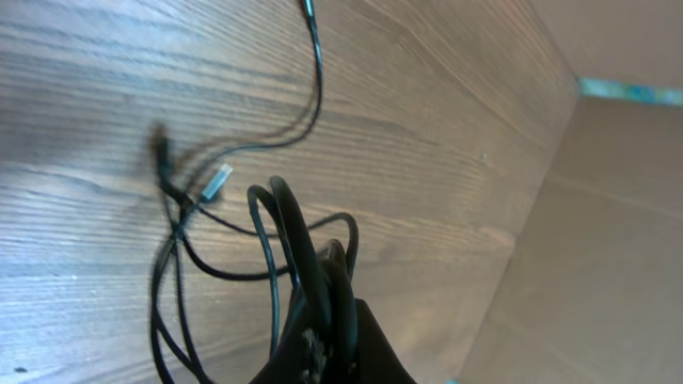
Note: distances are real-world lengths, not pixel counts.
Q: distance between the point at column 443, row 202 and the point at column 179, row 62? Answer in a sentence. -> The distance is about 17.5 inches.
Q: distance between the point at column 25, row 164 and the point at column 419, row 222? Answer in a sentence. -> The distance is about 18.5 inches.
Q: distance between the point at column 510, row 143 and the point at column 483, row 22? Answer in a sentence. -> The distance is about 10.4 inches.
Which one is deeper in the image, the point at column 419, row 222 or the point at column 25, row 164? Answer in a sentence. -> It would be the point at column 419, row 222.
Is the point at column 483, row 22 nearer than 8 inches to the camera or not? -> no
What depth would a depth sensor at the camera report for the point at column 443, row 202? Tell me briefly. -> 22.7 inches, roughly.
Compute the depth of the point at column 510, row 143 in camera coordinates. Answer in a sentence. -> The point at column 510, row 143 sits about 26.2 inches away.
